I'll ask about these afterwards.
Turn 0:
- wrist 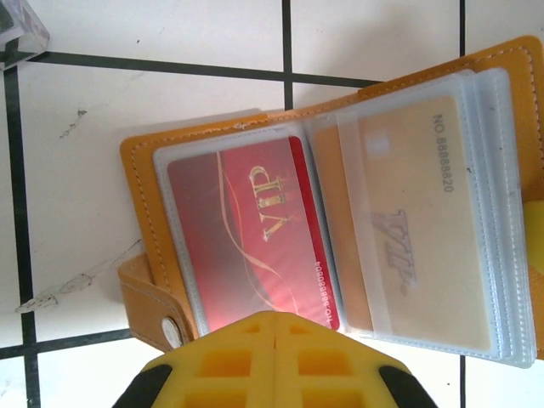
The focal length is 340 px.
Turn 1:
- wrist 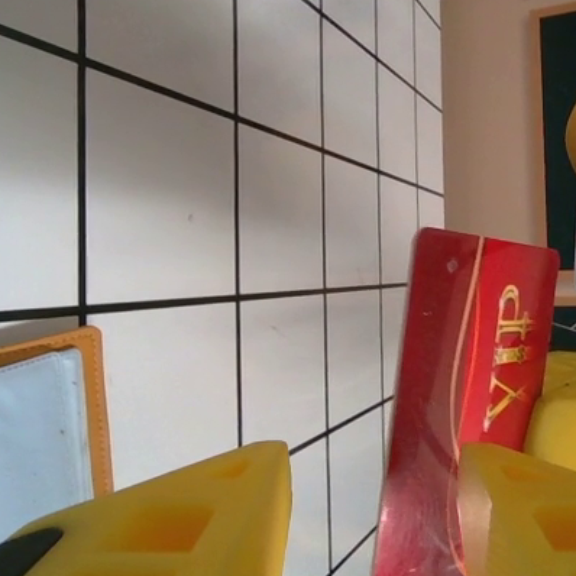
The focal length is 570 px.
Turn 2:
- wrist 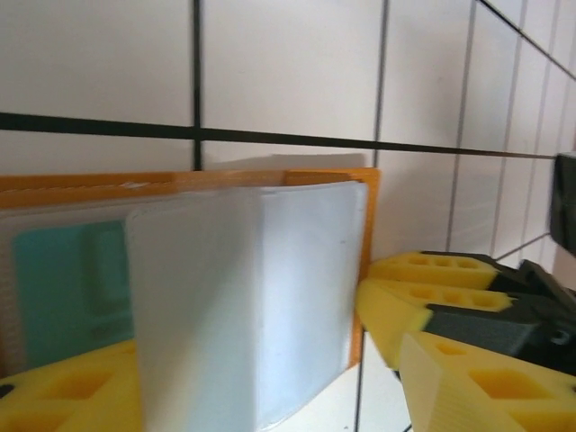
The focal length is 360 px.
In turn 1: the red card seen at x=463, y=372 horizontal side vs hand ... right
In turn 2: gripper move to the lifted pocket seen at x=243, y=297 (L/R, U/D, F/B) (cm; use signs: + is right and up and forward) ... [-1.5, +0.1, +2.0]
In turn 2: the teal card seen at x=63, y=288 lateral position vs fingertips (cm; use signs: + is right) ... -5.6
